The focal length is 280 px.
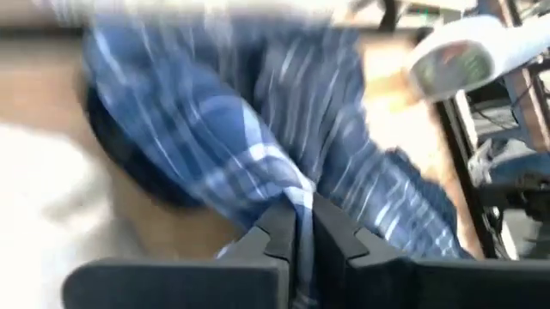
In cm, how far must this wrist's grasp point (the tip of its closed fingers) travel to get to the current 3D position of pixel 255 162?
2.9

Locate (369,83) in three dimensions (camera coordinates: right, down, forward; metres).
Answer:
(0.143, -0.114, 0.431)

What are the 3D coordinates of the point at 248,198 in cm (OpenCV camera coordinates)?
(-1.2, 1.8, 12.2)

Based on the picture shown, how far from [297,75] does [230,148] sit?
71 mm

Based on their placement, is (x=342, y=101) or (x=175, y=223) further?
(x=175, y=223)

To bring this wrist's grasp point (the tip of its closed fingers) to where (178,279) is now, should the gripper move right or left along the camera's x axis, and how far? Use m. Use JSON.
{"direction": "left", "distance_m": 0.022}

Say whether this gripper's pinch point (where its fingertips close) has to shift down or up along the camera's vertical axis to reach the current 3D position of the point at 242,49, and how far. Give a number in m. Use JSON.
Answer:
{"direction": "up", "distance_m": 0.086}

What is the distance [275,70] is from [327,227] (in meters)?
0.12

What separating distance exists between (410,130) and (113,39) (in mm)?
460

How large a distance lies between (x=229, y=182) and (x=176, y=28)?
110mm

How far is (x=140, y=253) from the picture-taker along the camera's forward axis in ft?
0.67

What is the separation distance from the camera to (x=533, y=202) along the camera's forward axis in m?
0.49

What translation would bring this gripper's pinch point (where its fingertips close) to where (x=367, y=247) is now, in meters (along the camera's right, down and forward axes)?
(0.011, 0.002, -0.046)

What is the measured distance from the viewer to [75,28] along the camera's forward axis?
0.20 meters

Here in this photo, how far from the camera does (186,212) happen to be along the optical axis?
0.23m

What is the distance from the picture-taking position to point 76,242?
0.586 ft

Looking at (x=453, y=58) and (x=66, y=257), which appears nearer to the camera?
(x=66, y=257)

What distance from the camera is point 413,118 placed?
498 millimetres

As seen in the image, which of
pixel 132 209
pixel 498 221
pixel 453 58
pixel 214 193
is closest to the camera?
pixel 214 193

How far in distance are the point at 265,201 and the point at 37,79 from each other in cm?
18.5

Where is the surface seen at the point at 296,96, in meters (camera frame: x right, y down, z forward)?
(0.012, -0.036, 0.168)

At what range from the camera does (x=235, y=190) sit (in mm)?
125

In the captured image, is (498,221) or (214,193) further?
(498,221)

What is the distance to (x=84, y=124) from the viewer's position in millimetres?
196

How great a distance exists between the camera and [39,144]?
179mm

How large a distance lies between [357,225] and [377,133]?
1.226ft

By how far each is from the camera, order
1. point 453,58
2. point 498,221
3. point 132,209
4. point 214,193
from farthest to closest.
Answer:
point 498,221
point 453,58
point 132,209
point 214,193
